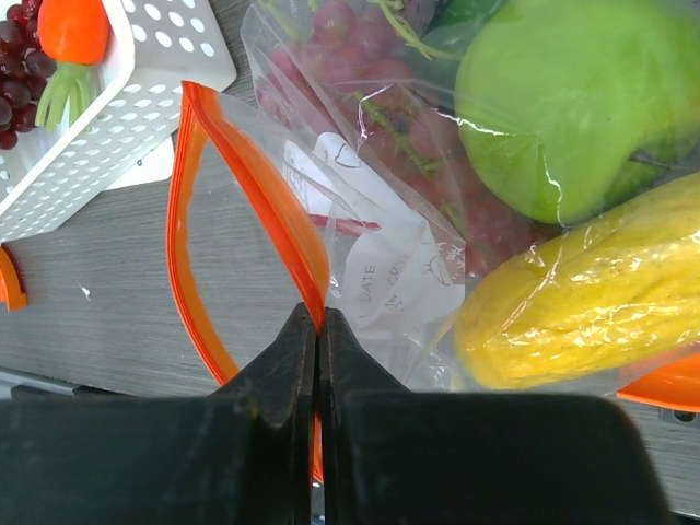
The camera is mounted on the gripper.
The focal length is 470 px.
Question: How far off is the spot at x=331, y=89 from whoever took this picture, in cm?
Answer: 19.8

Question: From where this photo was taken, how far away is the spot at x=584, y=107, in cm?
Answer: 14.4

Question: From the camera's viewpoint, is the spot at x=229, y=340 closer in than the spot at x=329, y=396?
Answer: Nope.

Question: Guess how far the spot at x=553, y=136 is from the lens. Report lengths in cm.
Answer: 15.0

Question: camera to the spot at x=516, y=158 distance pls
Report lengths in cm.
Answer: 15.7

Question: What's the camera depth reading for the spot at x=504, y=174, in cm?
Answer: 16.4

